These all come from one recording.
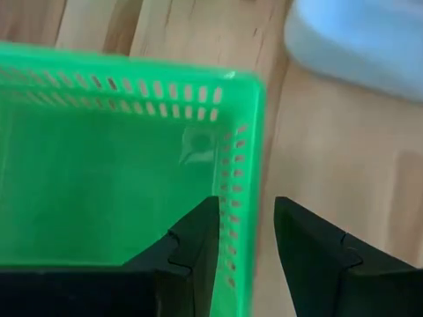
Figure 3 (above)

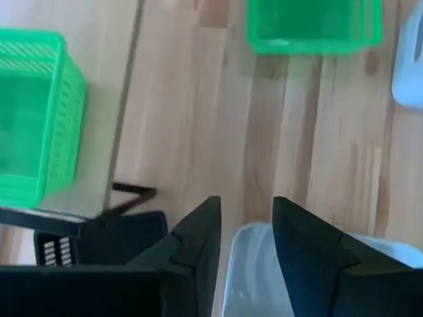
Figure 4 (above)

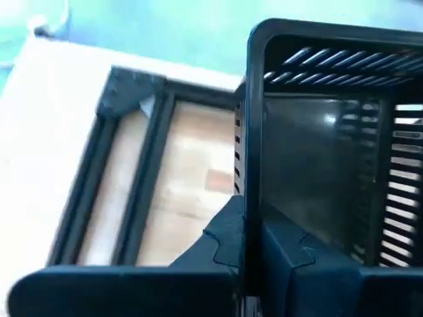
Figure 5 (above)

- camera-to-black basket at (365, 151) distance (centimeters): 17.8
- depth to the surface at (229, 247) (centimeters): 6.6
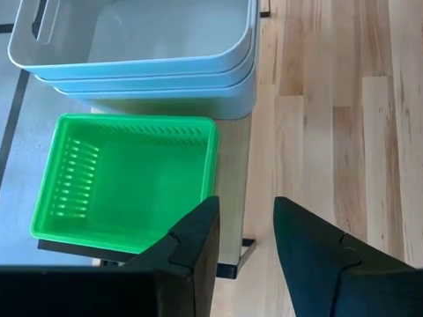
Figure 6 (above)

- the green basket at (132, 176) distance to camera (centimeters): 31.4
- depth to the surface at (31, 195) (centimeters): 151.4
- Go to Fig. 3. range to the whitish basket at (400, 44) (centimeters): 18.4
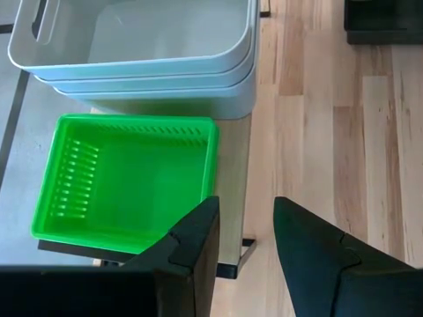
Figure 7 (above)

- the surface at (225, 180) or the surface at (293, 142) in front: surface at (225, 180)
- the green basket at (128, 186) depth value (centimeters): 31.0
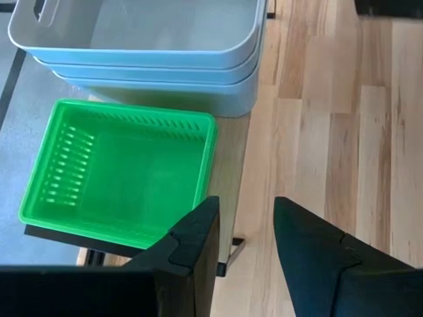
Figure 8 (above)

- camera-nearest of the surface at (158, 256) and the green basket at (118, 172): surface at (158, 256)
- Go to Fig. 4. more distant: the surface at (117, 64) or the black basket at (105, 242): black basket at (105, 242)
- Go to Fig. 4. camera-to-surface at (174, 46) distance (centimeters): 39.4
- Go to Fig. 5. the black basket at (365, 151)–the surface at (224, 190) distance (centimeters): 16.3
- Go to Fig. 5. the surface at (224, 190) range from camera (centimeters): 31.2
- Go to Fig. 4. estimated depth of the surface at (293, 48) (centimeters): 34.4
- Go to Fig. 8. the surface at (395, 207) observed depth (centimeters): 38.1
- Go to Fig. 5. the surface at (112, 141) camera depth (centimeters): 32.0
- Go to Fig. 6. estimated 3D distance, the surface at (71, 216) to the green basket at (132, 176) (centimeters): 7.1
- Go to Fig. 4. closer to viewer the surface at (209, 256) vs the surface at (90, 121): surface at (209, 256)
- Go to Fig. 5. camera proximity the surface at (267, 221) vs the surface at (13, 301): surface at (13, 301)
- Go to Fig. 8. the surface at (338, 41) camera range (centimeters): 46.5
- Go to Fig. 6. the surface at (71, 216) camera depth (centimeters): 28.7
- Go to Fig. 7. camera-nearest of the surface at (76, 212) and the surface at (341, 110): surface at (76, 212)
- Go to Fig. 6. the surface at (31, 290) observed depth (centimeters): 3.5
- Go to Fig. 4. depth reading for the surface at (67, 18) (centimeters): 24.8
